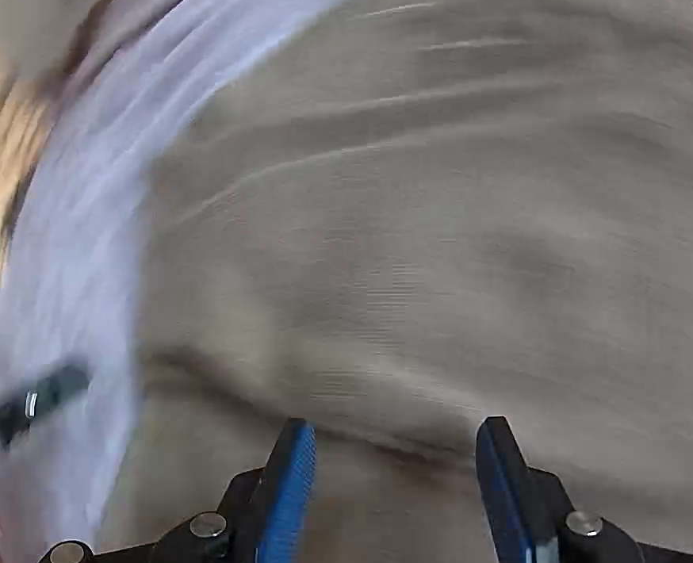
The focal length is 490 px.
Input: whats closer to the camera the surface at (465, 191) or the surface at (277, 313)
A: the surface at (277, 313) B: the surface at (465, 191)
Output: B: the surface at (465, 191)
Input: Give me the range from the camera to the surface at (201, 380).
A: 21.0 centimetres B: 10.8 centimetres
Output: A: 21.0 centimetres
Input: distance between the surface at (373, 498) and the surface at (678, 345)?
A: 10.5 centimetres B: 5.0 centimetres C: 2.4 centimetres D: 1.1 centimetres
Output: A: 10.5 centimetres
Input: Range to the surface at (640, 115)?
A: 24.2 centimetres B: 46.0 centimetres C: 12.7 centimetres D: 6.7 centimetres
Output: C: 12.7 centimetres
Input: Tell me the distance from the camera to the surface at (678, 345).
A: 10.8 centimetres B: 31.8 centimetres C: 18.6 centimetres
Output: A: 10.8 centimetres
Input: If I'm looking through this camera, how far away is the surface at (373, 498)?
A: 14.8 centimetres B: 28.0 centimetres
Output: A: 14.8 centimetres
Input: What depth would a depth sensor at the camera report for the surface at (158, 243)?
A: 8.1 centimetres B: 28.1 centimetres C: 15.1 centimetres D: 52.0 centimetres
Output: B: 28.1 centimetres
